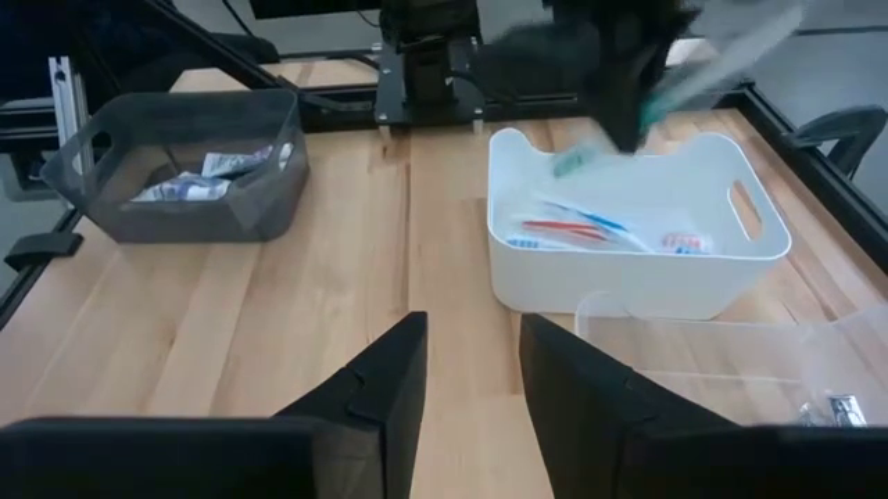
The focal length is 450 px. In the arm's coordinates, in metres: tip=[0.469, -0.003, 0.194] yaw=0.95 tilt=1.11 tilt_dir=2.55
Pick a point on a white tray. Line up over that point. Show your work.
White tray: pixel (638, 270)
Where the gripper would land: below the image
Error right in the image ≈ 0.112 m
Error up in the image ≈ 0.132 m
Image right, in the arm's axes = (cos(yaw), sin(yaw)) = (cos(0.95), sin(0.95)) = (0.582, 0.813)
Image up, in the arm's axes = (-sin(yaw), cos(yaw)) = (-0.813, 0.582)
Move = error right × image right + error up × image up = 0.112 × (0.582, 0.813) + 0.132 × (-0.813, 0.582) = (-0.042, 0.168) m
Target = tip + move = (0.469, -0.003) + (-0.042, 0.168) = (0.427, 0.165) m
Length of the move = √((-0.042)² + 0.168²) = 0.173 m
Lined up before the move (within 0.02 m)? 0.173 ≥ 0.02, so no
